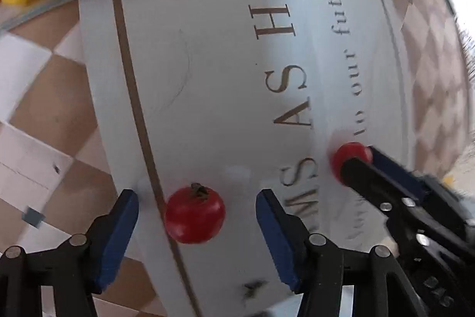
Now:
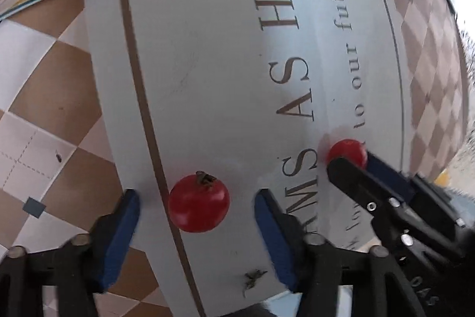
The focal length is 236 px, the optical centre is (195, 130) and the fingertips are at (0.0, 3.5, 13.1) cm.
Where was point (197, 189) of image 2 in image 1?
[192, 201]
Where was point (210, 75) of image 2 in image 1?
[203, 85]
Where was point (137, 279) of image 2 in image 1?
[135, 288]
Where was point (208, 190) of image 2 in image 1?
[203, 202]
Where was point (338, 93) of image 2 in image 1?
[337, 100]
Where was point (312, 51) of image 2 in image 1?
[309, 58]
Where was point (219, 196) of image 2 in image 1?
[215, 207]
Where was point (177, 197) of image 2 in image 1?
[173, 209]
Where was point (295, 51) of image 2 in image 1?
[292, 59]
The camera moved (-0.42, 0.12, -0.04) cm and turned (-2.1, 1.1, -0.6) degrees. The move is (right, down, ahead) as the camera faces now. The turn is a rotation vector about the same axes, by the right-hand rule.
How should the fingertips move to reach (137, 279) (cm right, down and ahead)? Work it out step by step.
Match in image 1: (135, 288)
Lens distortion: too large to triangulate
Estimated depth ≈ 12.2 cm
Right of the camera ≈ -3.6 cm
Down from the camera ≈ 9.2 cm
Offset = (right, down, depth) − fingertips = (-3.6, 9.2, 12.2) − (0.0, 3.5, 13.1) = (-3.6, 5.7, -0.9) cm
Between the fingers? no
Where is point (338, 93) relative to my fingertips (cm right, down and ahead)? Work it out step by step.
Match in image 1: (337, 100)
Lens distortion: too large to triangulate
Estimated depth ≈ 13.4 cm
Right of the camera ≈ 9.4 cm
Down from the camera ≈ -2.4 cm
Offset = (right, down, depth) − fingertips = (9.4, -2.4, 13.4) − (0.0, 3.5, 13.1) = (9.4, -5.9, 0.3) cm
Between the fingers? no
